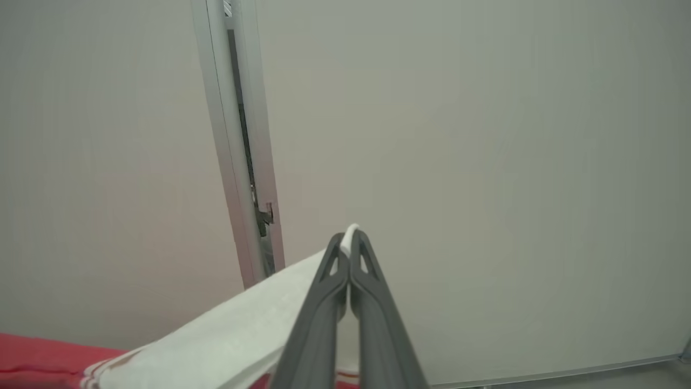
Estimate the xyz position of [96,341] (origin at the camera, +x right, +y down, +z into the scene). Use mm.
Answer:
(-424, 255, 437)

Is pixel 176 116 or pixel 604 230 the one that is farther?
pixel 604 230

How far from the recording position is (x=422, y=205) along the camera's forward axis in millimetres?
408

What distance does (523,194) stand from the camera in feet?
1.335

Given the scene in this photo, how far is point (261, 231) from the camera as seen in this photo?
415 millimetres

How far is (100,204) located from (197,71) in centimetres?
24.0

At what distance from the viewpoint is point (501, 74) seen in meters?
0.357

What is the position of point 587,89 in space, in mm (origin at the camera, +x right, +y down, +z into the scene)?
(345, -147, 363)

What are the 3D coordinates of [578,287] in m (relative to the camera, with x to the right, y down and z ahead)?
(0.419, 0.168, 0.459)

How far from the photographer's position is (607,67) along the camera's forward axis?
354 mm

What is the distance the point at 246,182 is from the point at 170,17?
22.4 centimetres

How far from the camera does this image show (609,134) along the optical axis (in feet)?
1.255

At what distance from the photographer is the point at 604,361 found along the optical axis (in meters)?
0.515

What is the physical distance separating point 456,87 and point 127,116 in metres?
0.443

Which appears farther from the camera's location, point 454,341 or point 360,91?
point 454,341

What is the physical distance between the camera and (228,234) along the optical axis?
40.3cm

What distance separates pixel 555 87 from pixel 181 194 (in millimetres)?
550

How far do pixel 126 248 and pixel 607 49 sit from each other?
0.750 metres

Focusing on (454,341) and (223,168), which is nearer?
(223,168)

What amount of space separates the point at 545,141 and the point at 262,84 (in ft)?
1.349

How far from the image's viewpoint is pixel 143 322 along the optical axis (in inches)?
17.07
